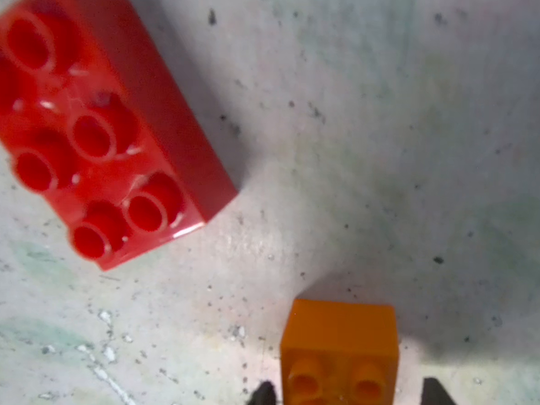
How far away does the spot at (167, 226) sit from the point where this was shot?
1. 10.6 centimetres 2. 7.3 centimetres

2

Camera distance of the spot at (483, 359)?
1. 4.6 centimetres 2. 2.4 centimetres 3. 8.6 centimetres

3

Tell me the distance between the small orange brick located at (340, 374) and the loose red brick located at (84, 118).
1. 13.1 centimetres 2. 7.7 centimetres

2

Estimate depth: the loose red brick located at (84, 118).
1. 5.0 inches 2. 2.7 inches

2

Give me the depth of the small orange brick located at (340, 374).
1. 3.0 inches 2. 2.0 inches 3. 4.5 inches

1

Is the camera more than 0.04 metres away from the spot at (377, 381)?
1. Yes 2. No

1

